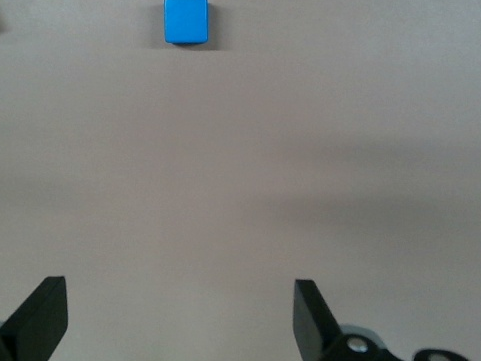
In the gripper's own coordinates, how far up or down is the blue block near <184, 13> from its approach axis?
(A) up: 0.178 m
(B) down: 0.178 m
A
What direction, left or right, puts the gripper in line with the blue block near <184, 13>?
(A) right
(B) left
B
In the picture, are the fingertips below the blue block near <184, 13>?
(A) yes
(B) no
A
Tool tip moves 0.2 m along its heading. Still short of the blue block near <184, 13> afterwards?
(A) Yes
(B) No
A
